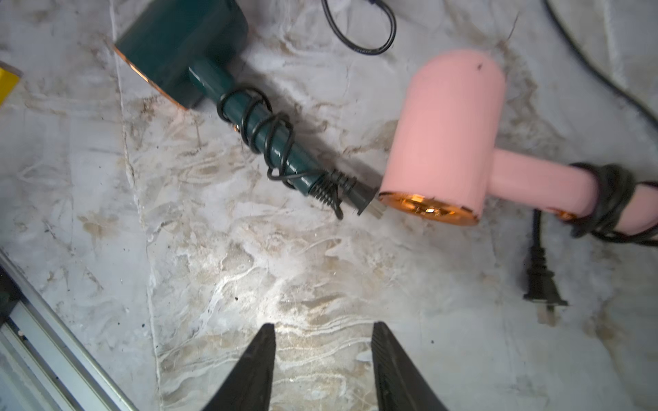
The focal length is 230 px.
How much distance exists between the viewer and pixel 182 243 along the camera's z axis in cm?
25.6

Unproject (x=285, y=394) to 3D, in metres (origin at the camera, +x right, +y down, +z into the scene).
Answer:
(-0.037, 0.171, 0.222)

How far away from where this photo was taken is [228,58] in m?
0.252

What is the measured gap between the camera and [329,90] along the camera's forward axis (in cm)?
25.1

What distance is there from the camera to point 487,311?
20.5 centimetres

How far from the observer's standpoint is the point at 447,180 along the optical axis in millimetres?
153

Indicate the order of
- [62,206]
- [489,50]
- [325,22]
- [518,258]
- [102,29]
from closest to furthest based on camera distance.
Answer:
[518,258], [489,50], [325,22], [62,206], [102,29]

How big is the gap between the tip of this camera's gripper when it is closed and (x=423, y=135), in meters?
0.139

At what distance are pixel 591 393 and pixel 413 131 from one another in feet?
0.807

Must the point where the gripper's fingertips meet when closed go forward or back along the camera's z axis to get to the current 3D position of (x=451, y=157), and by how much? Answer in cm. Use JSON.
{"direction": "forward", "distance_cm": 6.0}

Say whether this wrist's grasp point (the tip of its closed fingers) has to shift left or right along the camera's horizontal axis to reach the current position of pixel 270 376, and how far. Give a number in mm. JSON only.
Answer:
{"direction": "left", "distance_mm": 22}

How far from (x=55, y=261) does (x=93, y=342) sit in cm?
10.6

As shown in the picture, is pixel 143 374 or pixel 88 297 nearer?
pixel 143 374

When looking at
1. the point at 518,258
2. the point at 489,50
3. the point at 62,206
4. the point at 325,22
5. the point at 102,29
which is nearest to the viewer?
the point at 518,258

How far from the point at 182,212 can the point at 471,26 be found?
1.182ft

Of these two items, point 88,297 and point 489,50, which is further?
point 88,297

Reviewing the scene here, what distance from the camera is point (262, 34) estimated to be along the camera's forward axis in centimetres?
27.2

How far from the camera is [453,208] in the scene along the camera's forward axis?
152 mm

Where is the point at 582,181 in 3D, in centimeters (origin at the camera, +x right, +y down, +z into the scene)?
(18.1, -1.5, 16.2)

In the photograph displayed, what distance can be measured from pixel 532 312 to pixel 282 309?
0.736 feet

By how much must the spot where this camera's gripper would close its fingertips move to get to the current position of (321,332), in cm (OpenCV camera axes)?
(-0.3, 6.5, 12.8)

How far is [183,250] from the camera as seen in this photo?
0.255m

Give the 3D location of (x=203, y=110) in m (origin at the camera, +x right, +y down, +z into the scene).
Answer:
(-0.143, -0.103, 0.272)

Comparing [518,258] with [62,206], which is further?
[62,206]

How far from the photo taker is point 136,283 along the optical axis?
25.9 cm

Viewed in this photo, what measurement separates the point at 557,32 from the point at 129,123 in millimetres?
477

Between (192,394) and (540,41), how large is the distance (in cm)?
47.7
